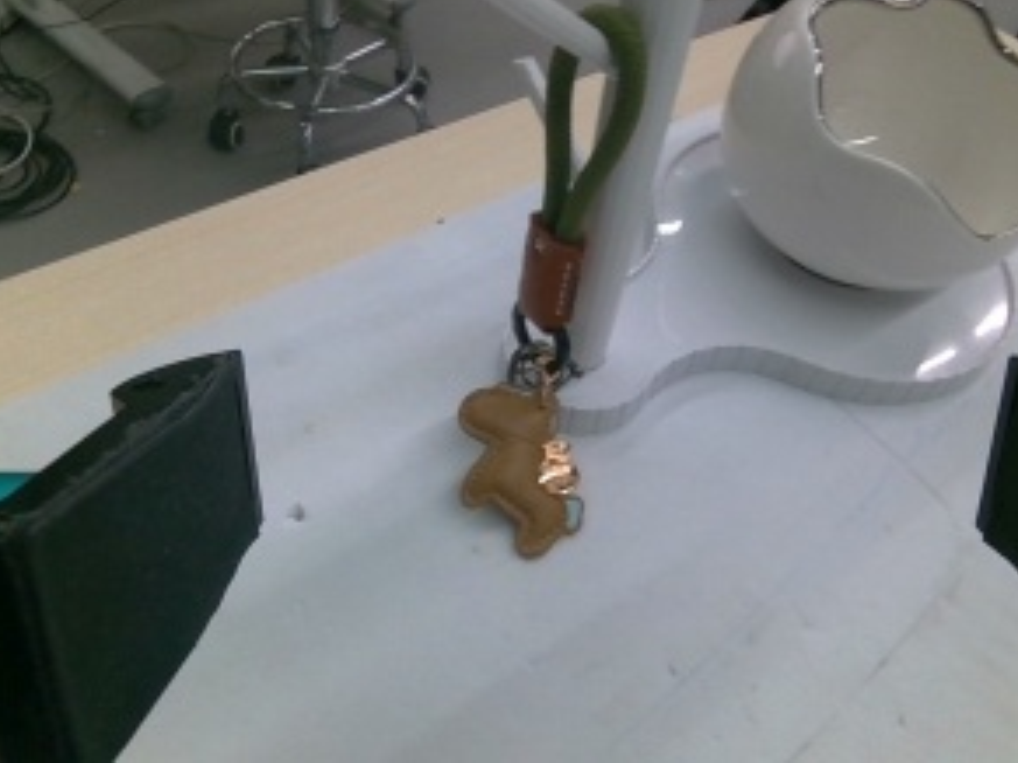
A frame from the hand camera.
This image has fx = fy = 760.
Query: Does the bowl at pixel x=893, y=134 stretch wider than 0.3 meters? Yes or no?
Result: No
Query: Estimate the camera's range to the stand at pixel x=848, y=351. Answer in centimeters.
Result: 30.3 centimeters
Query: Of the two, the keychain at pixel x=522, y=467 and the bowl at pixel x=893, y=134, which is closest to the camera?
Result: The keychain
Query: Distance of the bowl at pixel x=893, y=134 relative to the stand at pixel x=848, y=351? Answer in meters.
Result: 0.112 meters
